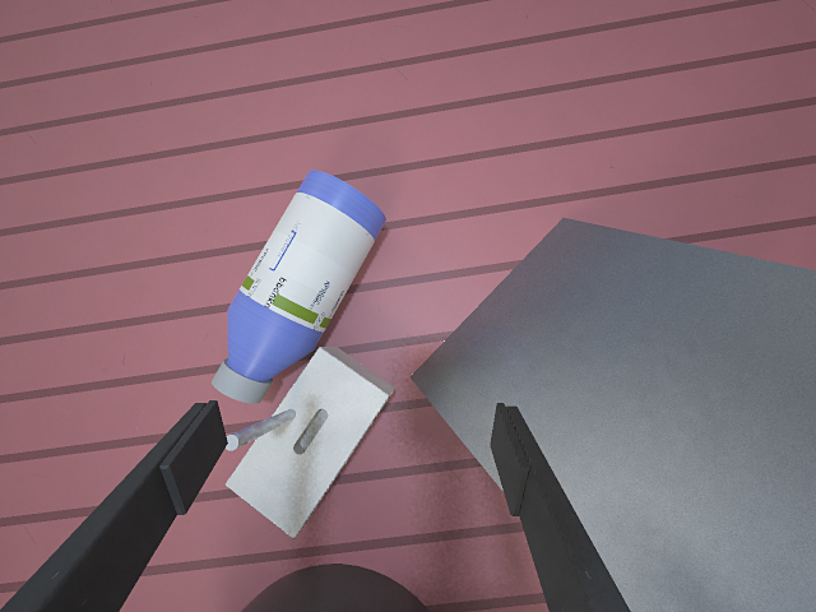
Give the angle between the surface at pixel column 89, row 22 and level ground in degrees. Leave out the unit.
0
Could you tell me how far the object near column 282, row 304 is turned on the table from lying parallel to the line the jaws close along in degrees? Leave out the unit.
62
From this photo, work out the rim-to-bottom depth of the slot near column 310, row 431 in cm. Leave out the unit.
1.0
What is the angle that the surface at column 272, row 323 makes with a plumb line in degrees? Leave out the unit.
71
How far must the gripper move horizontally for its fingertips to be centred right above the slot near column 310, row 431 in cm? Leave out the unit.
5.3
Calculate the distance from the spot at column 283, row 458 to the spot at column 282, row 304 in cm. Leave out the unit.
8.4
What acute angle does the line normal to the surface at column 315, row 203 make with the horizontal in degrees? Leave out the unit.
83
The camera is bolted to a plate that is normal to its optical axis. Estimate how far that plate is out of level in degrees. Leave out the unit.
8
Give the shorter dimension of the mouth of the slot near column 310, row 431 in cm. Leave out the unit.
0.7
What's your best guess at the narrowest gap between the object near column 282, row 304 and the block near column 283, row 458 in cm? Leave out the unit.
0.5
